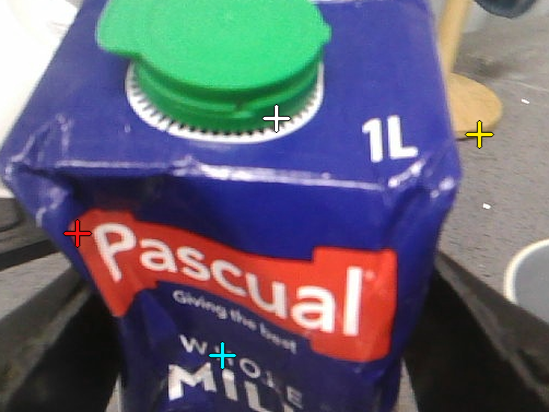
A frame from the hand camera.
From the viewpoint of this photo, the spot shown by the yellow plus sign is 476 mm away.
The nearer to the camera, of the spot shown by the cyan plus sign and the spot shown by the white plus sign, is the spot shown by the white plus sign.
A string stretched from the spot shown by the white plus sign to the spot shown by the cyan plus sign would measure 43 mm.
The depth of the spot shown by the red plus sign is 75 mm.
